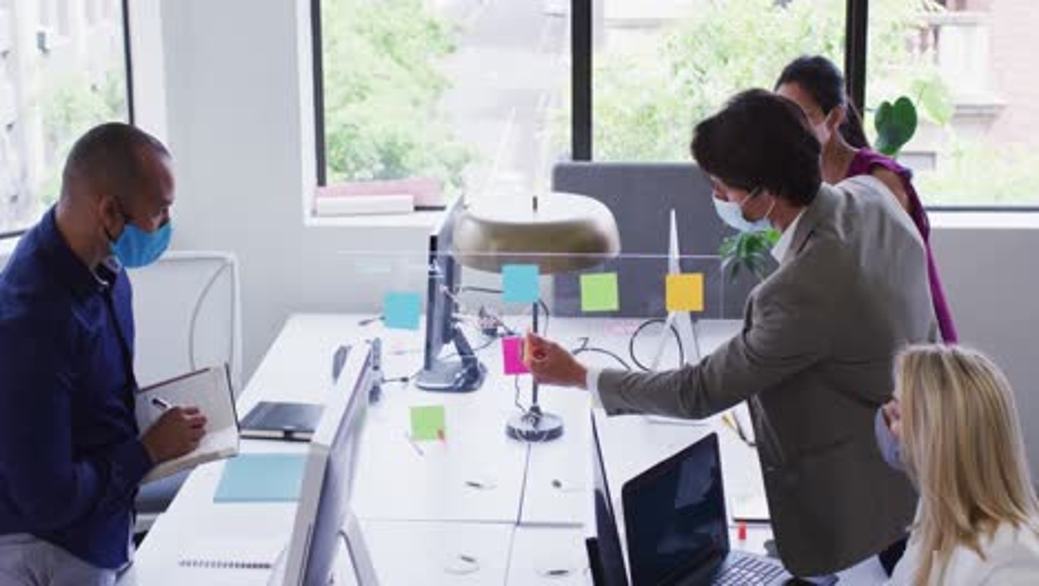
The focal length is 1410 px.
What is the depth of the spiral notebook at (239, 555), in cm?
284.4
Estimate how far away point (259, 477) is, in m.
3.229
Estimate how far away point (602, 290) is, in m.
3.514
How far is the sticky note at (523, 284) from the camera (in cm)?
338.1
